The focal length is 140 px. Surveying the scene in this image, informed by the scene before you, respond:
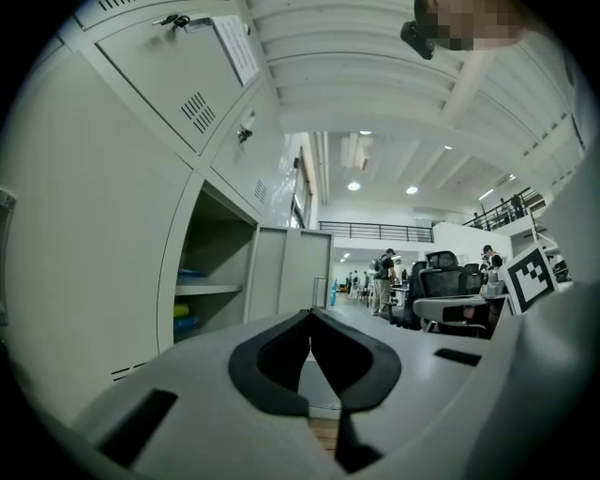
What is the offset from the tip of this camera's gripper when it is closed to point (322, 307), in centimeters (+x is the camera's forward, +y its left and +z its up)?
(30.1, -5.0, -15.5)

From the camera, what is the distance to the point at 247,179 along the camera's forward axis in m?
0.364

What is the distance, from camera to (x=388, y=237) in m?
5.770

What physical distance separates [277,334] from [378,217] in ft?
22.870

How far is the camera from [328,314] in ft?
0.314

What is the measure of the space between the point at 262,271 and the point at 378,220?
6649 mm

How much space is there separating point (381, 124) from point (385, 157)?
3.956 m

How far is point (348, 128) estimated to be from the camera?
1178 millimetres

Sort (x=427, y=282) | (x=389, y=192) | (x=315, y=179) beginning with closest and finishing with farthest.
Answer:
(x=427, y=282) → (x=315, y=179) → (x=389, y=192)

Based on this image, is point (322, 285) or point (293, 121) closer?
point (322, 285)

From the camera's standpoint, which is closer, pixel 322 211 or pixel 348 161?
pixel 348 161

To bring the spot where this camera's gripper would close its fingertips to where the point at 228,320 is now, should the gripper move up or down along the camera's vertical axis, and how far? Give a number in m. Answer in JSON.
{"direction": "down", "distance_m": 0.238}

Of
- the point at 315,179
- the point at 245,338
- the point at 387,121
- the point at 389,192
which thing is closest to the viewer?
the point at 245,338

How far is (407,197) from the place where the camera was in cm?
569.9

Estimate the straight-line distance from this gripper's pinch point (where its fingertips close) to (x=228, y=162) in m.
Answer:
0.342

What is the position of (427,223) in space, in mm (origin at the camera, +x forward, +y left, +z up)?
(5589, -5941, 826)

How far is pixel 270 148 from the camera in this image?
0.473 metres

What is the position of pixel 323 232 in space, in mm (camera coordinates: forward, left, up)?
(460, -64, 25)

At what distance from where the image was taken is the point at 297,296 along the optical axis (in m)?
0.417

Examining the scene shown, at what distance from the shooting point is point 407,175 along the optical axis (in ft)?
15.081

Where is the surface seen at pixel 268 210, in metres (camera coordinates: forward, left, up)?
(0.517, 0.134, 0.113)

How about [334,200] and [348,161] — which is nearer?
[348,161]

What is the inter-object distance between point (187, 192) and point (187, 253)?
49.2cm

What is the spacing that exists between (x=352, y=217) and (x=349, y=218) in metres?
0.163

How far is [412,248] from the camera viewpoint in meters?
5.450

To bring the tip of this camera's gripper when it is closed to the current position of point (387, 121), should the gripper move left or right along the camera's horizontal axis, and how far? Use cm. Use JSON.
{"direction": "right", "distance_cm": 79.1}

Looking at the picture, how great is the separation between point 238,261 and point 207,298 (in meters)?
0.204
